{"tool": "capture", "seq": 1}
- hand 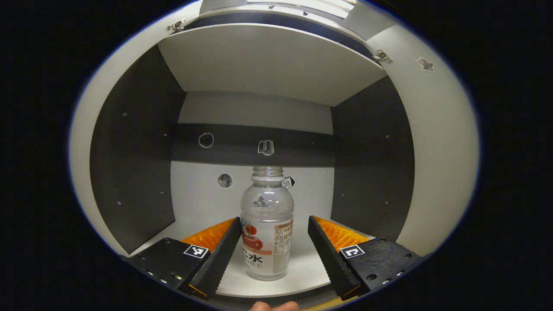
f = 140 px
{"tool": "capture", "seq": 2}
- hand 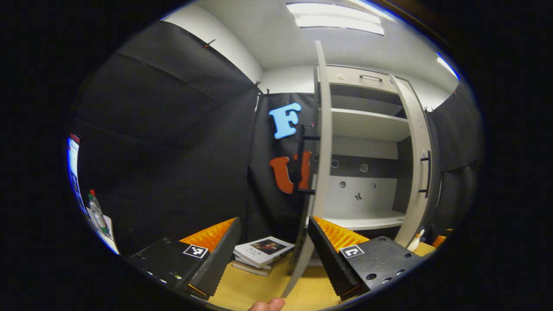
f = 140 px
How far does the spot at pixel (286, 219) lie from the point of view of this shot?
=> Approx. 869mm.
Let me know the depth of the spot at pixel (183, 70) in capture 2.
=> Approx. 381mm.
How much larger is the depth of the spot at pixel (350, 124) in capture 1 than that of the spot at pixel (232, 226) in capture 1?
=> Approx. 215mm.
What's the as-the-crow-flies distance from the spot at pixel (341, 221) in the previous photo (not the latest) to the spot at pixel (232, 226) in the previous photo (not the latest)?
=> Approx. 343mm.
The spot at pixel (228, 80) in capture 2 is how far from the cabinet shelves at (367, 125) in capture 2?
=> Approx. 790mm.
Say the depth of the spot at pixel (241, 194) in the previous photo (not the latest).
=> Approx. 324mm.
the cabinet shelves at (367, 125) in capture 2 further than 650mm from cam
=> No.
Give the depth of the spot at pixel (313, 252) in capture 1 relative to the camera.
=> Approx. 346mm.
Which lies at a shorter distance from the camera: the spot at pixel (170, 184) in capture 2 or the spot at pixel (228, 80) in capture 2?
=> The spot at pixel (170, 184) in capture 2.
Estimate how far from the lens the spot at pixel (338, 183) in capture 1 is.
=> Approx. 379mm.
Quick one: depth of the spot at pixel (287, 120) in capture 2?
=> Approx. 936mm.
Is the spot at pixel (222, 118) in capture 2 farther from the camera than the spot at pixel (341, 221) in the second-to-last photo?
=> Yes.
